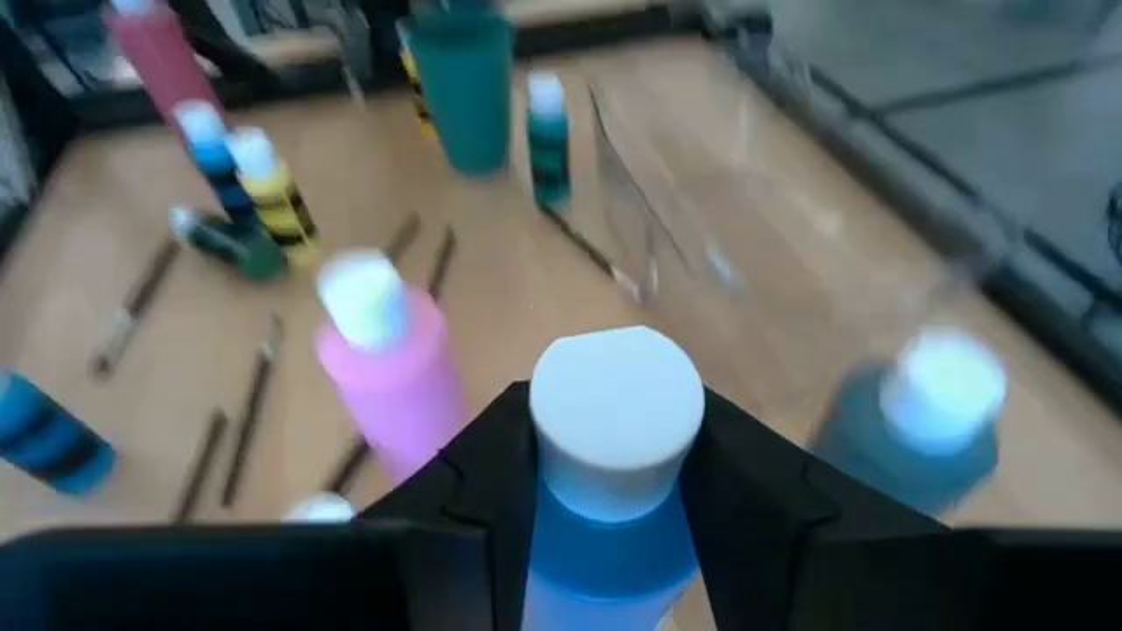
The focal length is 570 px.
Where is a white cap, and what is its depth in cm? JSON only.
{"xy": [617, 391], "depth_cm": 8.9}
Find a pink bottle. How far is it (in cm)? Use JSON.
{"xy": [383, 349], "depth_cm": 20.7}
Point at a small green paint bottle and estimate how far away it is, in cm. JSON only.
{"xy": [235, 244], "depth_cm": 42.2}
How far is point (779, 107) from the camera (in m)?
0.577
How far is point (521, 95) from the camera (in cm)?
61.9
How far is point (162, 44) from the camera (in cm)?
46.8
